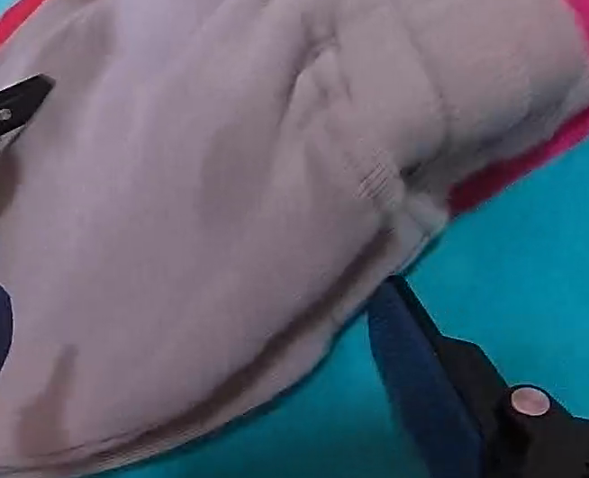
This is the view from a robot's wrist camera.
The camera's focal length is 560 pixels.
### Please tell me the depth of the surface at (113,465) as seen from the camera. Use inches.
5.9 in or so.

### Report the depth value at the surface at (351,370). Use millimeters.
The surface at (351,370) sits about 134 mm away.

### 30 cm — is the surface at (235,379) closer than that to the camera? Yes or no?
Yes.

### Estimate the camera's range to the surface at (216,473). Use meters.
0.140 m.

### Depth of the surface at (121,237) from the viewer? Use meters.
Roughly 0.161 m.

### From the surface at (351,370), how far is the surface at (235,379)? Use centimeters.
Looks like 2.8 cm.

